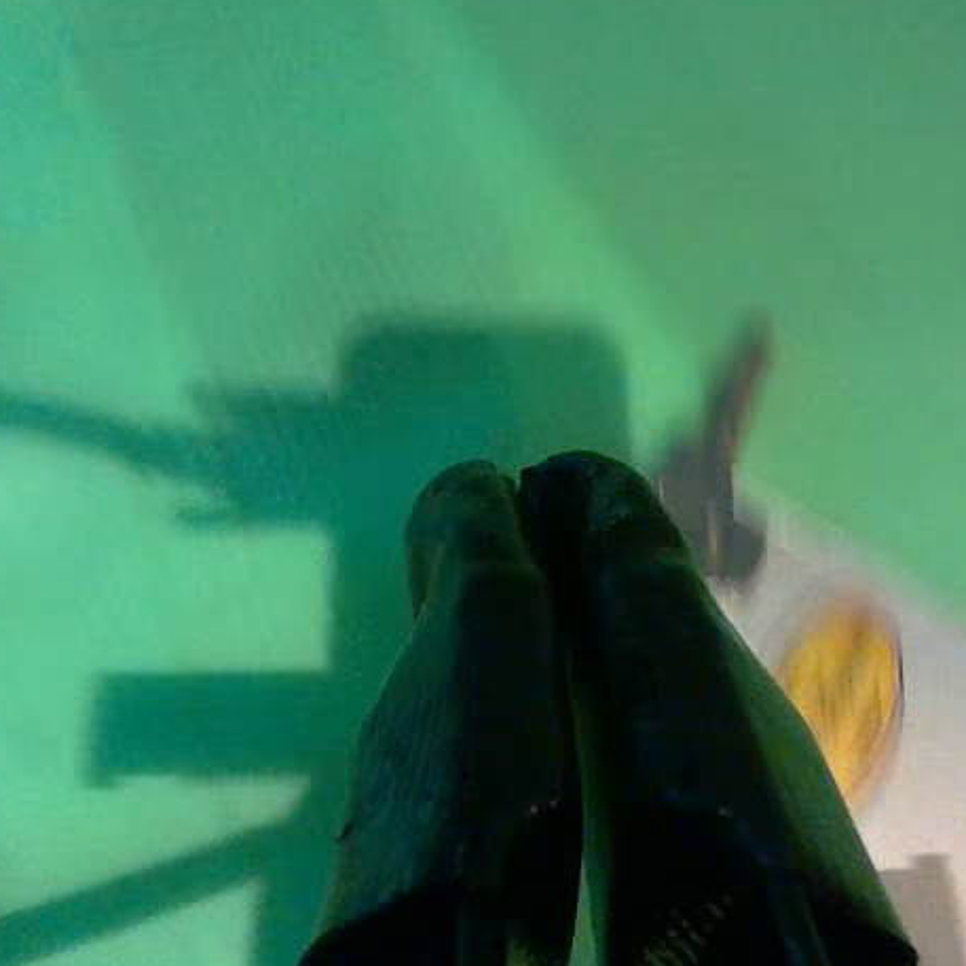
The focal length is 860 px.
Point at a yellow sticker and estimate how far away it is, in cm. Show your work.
Pixel: (840, 675)
Opposite edges: (814, 616), (890, 752)
Size in the image = sqrt((890 - 814)^2 + (752 - 616)^2) = 156 px
Physical size: about 2.1 cm
Distance = focal length * physical size / size in the image = 860 * 2.1 / 156 = 11.6 cm
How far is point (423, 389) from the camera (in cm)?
12.6
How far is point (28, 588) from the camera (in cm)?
11.2
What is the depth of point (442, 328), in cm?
13.0
